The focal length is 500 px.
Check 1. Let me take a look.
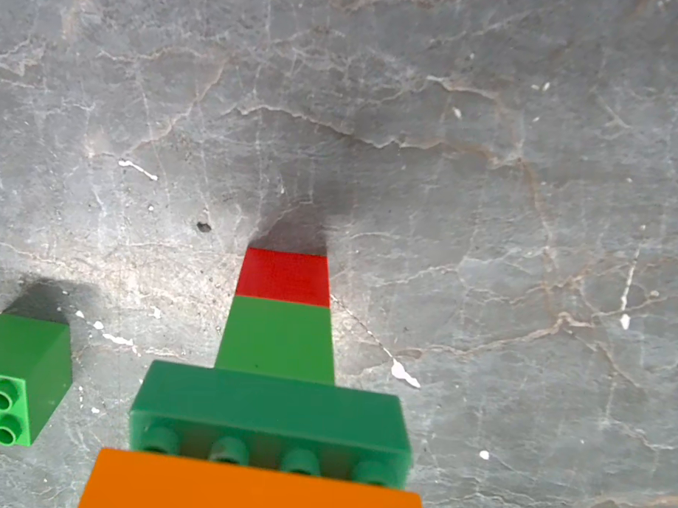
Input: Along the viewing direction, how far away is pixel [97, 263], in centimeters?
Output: Its depth is about 19.2cm.
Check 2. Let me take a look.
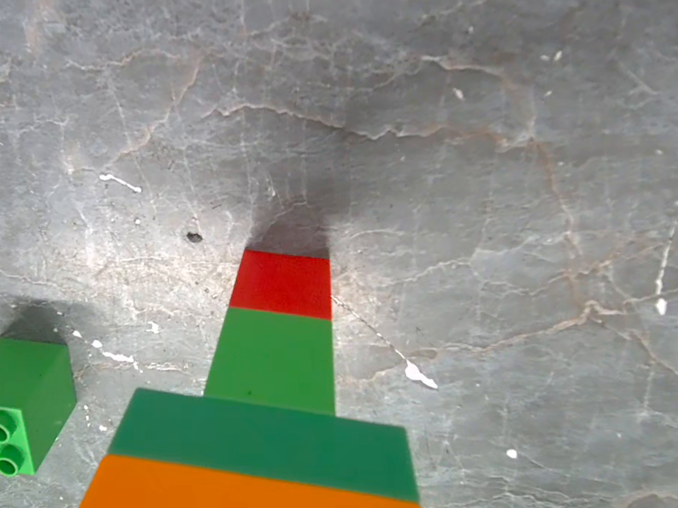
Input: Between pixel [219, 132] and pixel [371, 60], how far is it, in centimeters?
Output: approx 5.3cm
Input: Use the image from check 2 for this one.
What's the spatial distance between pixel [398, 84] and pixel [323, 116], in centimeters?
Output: ~2.5cm
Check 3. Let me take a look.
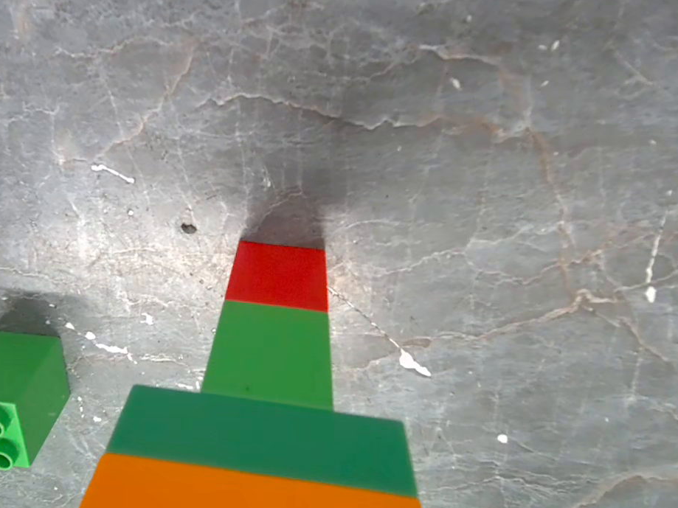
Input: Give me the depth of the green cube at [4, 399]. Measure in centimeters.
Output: Approximately 15.9cm.
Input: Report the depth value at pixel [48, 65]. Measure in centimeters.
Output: Maybe 14.8cm.
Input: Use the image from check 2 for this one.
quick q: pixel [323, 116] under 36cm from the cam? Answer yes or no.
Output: Yes.
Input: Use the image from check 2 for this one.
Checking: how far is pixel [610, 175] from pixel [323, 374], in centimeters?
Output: It comes to 11.3cm.
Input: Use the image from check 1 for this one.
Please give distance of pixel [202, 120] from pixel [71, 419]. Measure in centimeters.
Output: That's roughly 15.2cm.
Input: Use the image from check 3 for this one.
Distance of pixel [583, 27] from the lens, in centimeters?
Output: 15.9cm, roughly.
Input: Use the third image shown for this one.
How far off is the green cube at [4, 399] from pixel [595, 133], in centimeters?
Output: My estimate is 21.5cm.
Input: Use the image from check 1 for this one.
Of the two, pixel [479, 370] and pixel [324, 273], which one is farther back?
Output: Pixel [479, 370] is more distant.
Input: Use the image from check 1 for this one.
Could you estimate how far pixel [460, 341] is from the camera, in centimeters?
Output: 21.4cm.
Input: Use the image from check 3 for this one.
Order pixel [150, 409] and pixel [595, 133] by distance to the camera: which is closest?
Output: Pixel [150, 409] is nearer.
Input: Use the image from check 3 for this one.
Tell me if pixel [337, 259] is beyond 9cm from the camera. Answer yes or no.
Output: Yes.
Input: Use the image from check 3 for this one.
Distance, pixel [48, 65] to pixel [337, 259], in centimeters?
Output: It comes to 11.6cm.
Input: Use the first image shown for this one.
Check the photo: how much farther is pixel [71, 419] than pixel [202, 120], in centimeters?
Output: Approximately 4.5cm.
